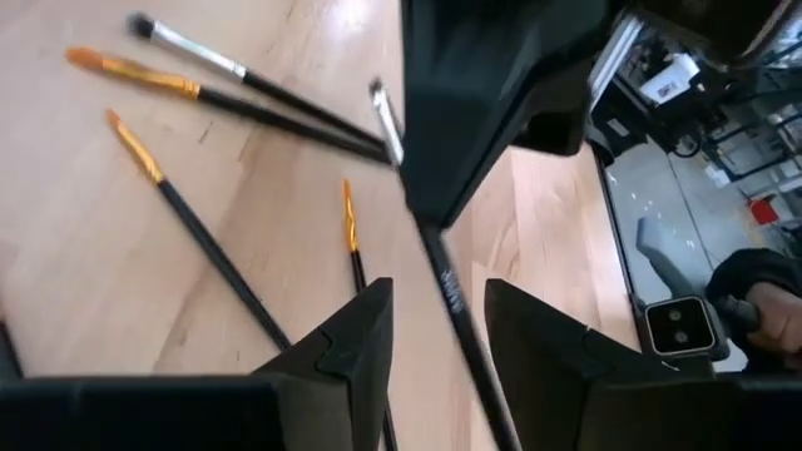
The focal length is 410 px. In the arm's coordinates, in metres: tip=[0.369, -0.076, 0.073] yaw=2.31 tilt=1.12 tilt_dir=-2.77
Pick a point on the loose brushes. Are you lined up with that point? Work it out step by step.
Loose brushes: at (227, 100)
Where the gripper would land if it went straight down: (441, 299)
Gap right in the image ~ -0.065 m
Gap up in the image ~ 0.108 m
Image right, in the arm's axes = (cos(yaw), sin(yaw)) = (cos(2.31), sin(2.31)) = (-0.674, 0.739)
Image up, in the arm's axes = (-sin(yaw), cos(yaw)) = (-0.739, -0.674)
Move = gap right * image right + gap up * image up = -0.065 * (-0.674, 0.739) + 0.108 * (-0.739, -0.674) = (-0.036, -0.121) m
New position = tip + move = (0.369, -0.076) + (-0.036, -0.121) = (0.333, -0.197) m
Length of the move = sqrt((-0.036)**2 + (-0.121)**2) = 0.126 m
Lined up (within 0.02 m)? 0.126 >= 0.02, so no
